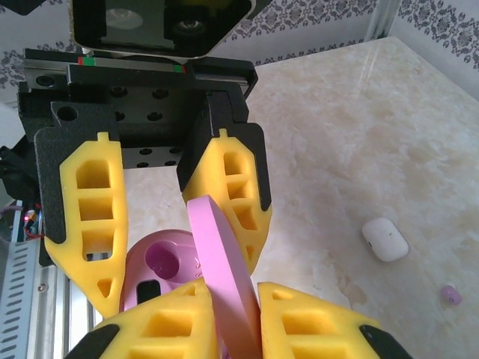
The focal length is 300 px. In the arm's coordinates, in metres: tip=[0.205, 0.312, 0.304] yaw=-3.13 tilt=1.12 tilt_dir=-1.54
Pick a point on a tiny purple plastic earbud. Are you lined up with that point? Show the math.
Tiny purple plastic earbud: pixel (451, 295)
Where the gripper would land if lowered vertically: (241, 293)
Offset right in the picture ≈ 0.249 m
Offset up in the picture ≈ 0.081 m
Picture right, in the arm's axes = (cos(yaw), sin(yaw)) = (cos(-3.13), sin(-3.13)) = (-1.000, -0.012)
Picture up, in the arm's axes = (-sin(yaw), cos(yaw)) = (0.012, -1.000)
Move = offset right · picture right + offset up · picture up = 0.249 · (-1.000, -0.012) + 0.081 · (0.012, -1.000) = (-0.248, -0.084) m
Goal = tip + move = (0.205, 0.312) + (-0.248, -0.084) = (-0.043, 0.228) m
Distance to move = √((-0.248)² + (-0.084)²) = 0.262 m
Lined up (within 0.02 m)? 0.262 ≥ 0.02, so no
